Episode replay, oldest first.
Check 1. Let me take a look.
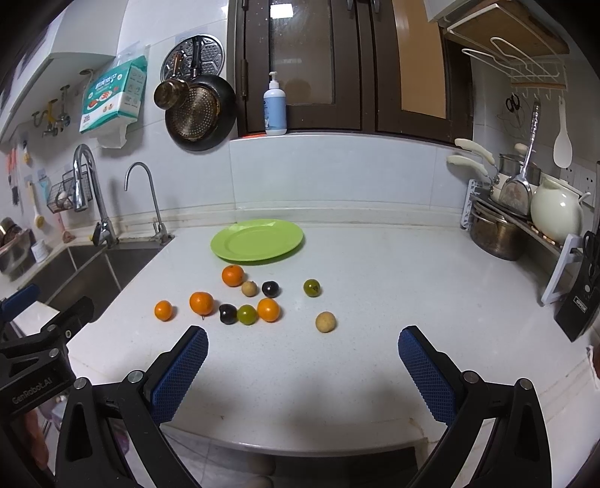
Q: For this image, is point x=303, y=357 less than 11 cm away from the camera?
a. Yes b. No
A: b
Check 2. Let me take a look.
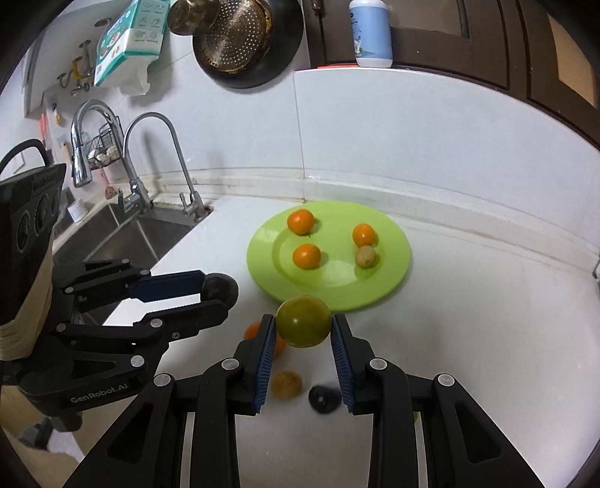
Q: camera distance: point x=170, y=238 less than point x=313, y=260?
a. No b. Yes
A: a
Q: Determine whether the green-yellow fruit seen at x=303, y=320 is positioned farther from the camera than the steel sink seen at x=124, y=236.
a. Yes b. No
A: b
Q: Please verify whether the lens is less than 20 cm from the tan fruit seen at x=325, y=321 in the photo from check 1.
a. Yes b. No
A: b
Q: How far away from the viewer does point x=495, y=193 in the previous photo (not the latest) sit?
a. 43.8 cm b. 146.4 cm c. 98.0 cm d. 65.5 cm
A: a
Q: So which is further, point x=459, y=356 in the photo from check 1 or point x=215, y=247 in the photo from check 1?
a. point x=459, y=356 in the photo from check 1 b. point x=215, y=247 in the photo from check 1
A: b
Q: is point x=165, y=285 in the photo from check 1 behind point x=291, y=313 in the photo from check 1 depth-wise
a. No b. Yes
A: b
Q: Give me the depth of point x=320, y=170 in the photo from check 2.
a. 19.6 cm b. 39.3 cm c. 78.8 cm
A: b
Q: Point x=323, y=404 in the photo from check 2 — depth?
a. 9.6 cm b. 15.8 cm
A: b
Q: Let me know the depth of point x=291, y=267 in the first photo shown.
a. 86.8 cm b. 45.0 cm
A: b
